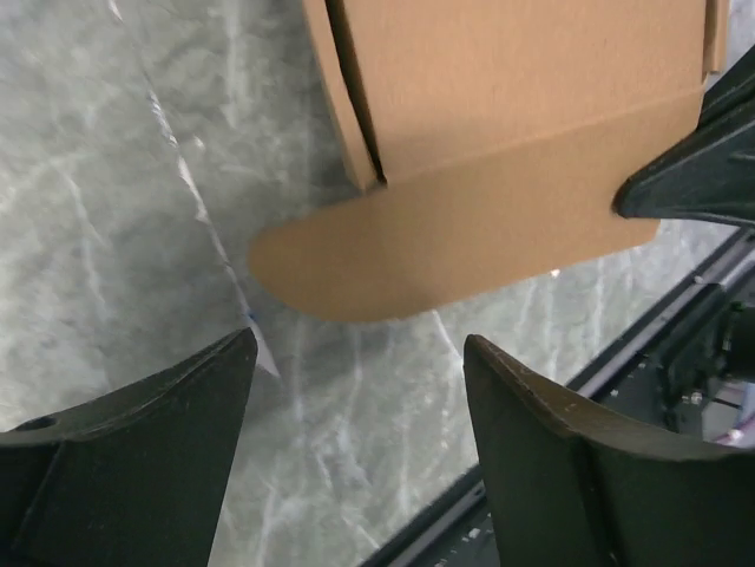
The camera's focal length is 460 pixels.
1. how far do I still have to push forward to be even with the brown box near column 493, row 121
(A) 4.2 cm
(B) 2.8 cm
A
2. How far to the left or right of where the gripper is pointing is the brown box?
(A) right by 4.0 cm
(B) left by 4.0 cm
A
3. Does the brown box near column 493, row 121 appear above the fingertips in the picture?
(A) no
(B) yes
B
